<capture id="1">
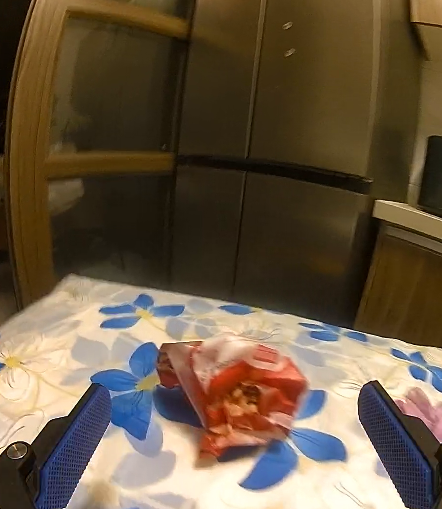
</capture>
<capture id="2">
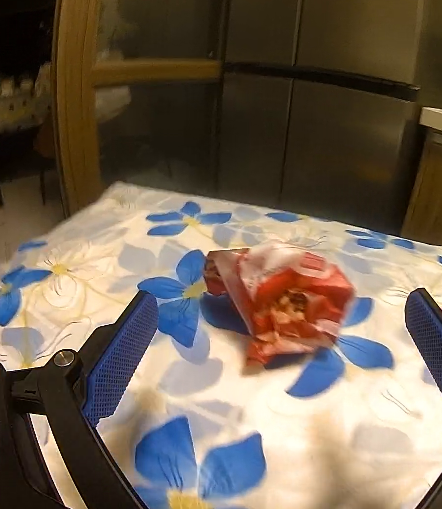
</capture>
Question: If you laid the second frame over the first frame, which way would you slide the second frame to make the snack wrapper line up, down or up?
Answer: down

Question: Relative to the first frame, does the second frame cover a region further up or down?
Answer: down

